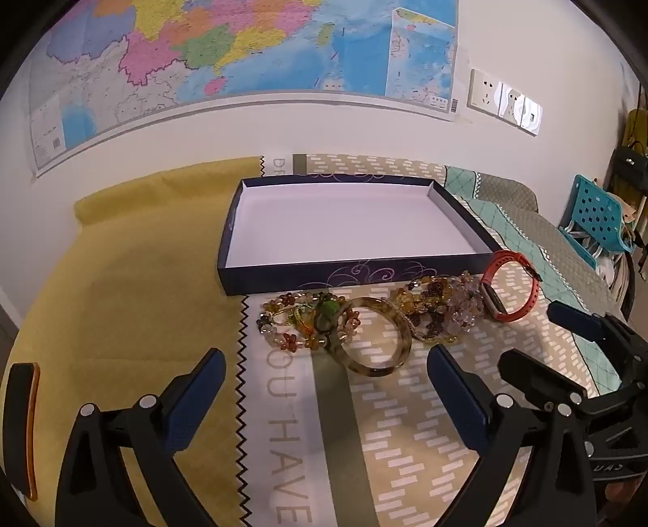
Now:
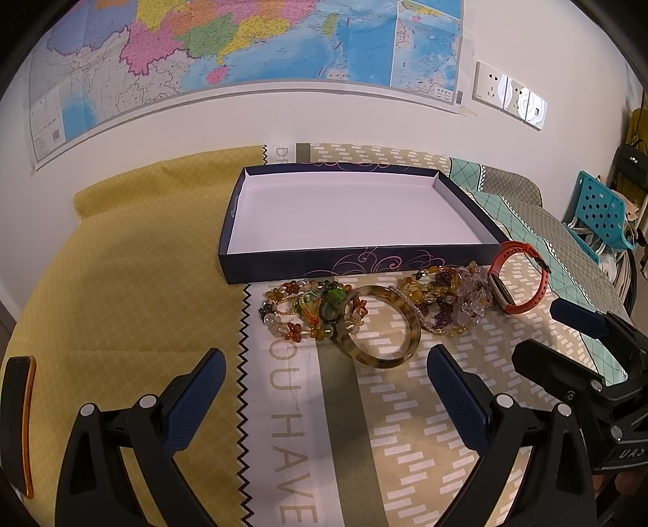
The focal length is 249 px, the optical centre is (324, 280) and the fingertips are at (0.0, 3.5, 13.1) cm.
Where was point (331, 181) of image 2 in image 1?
[326, 192]
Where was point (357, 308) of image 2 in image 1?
[350, 319]
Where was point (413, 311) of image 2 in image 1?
[404, 321]
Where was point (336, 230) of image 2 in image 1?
[331, 242]
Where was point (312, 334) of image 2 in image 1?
[307, 344]
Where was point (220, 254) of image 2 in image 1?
[219, 267]
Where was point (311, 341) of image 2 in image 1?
[306, 351]
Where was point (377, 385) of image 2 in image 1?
[369, 392]
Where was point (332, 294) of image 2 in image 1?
[326, 306]
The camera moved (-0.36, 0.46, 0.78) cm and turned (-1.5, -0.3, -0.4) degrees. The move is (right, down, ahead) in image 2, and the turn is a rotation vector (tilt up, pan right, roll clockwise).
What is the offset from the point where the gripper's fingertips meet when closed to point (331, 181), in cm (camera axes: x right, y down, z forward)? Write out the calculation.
Match in image 1: (326, 192)
Lens distortion: small
Corrected for the turn = (326, 192) rotated by (1.5, 0.3, 0.4) degrees = (328, 185)
Parallax in y = 185 - 181 = 4 px, too small to triangulate
Depth by eye ≈ 32.6 cm
Right of the camera ≈ 0.9 cm
Down from the camera ≈ -13.7 cm
From the fingertips = (right, down, depth) - fingertips = (0.9, -13.7, 32.6) - (0.0, 3.5, 13.1) = (0.9, -17.2, 19.5) cm
Between the fingers? no
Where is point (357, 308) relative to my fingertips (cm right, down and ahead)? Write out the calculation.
Match in image 1: (350, 319)
Lens distortion: small
Corrected for the turn = (350, 319) rotated by (1.5, 0.3, 0.4) degrees = (351, 313)
Parallax in x = 351 - 357 = -6 px, too small to triangulate
Depth by eye ≈ 18.4 cm
Right of the camera = (x - centre x) · depth / focal length = (357 - 324) · 18.4 / 249 = 2.4 cm
Down from the camera = (y - centre y) · depth / focal length = (308 - 280) · 18.4 / 249 = 2.1 cm
From the fingertips = (right, down, depth) - fingertips = (2.4, 2.1, 18.4) - (0.0, 3.5, 13.1) = (2.4, -1.4, 5.3) cm
Between the fingers? no
